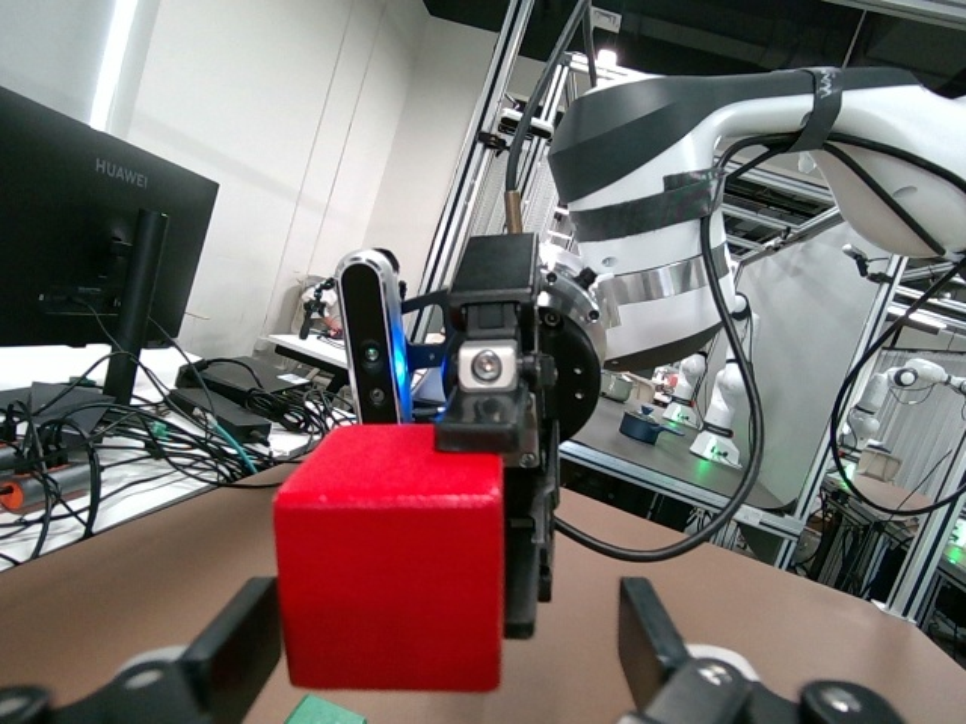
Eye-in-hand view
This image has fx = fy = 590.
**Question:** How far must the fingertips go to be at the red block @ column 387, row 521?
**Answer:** roughly 2.1 in

